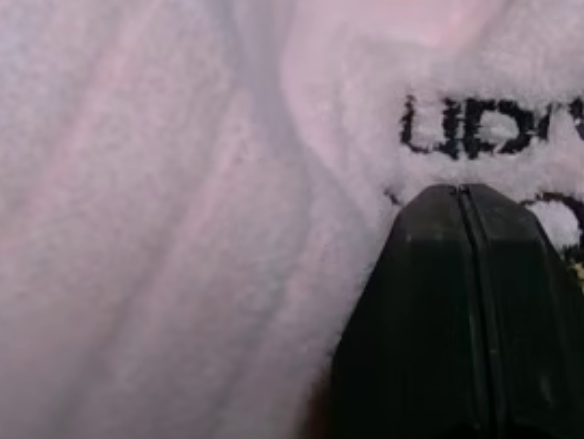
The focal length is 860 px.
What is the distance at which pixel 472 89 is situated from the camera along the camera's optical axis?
7.03 inches

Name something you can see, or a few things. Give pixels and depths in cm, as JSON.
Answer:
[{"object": "dark embroidered script", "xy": [518, 130], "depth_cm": 17.5}]

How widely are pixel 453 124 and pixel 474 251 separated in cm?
5.1

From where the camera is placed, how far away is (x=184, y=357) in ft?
0.501

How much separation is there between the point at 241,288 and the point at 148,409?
0.025 m

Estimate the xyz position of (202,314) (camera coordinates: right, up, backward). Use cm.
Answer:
(-1.5, -1.7, -15.5)

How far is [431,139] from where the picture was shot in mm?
174

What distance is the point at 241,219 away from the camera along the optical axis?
160mm

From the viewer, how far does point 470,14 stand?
191mm

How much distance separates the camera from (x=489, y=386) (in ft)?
0.357

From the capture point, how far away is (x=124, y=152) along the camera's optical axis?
16.3 cm

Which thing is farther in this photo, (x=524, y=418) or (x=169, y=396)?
(x=169, y=396)

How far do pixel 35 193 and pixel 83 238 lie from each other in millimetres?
12

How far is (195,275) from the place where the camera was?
0.157 m

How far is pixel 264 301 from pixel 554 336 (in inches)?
2.20

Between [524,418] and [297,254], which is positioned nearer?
[524,418]

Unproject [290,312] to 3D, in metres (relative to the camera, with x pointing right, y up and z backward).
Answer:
(0.000, -0.016, -0.154)
